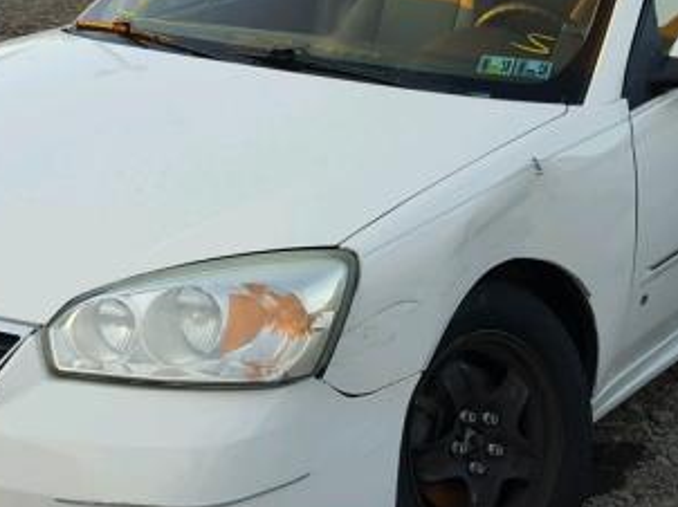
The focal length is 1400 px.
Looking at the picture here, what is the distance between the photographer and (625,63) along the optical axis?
3.43 meters

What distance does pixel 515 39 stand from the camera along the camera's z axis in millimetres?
3538

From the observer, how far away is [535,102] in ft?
10.9

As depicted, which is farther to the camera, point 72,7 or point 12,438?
point 72,7

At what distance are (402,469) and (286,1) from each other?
1.63 m

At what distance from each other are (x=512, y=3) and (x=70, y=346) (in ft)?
5.41

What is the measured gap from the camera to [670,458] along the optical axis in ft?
12.9

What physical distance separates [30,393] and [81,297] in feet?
0.65

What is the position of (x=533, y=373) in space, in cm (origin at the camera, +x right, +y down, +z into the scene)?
(44, 27, 315)

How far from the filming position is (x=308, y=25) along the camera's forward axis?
378 cm

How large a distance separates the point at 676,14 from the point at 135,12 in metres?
1.53

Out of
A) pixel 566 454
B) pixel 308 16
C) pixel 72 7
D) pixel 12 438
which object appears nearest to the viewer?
pixel 12 438

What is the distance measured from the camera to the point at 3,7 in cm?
1090

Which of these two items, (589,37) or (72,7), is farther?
(72,7)

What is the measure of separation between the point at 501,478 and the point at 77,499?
1.07 m

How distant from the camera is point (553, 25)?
11.7ft

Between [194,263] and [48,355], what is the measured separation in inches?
12.5

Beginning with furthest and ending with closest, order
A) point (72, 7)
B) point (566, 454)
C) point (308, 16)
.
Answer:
point (72, 7) > point (308, 16) > point (566, 454)

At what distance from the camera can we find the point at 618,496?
12.1 feet

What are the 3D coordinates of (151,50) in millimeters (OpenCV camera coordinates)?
(-505, -548, 3751)

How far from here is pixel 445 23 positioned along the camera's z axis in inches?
144

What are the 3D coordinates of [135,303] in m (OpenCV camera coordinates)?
(-0.37, 0.09, 2.58)

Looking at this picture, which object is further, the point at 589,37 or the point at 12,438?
the point at 589,37
